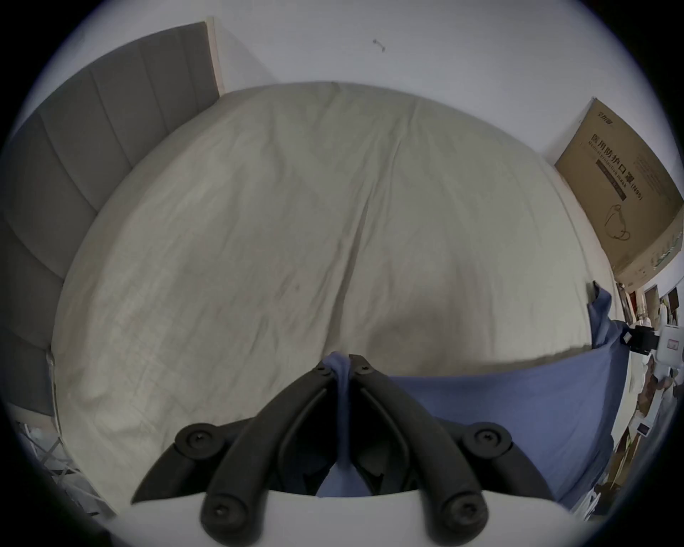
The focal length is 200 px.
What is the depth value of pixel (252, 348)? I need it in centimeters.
14.3 cm.
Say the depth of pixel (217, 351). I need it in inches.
5.4 in.
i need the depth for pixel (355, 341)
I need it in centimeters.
15.1 cm.
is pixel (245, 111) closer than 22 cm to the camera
No.
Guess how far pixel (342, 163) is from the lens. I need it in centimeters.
24.4 cm.
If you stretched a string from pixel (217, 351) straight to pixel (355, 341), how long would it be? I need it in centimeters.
11.3 cm.
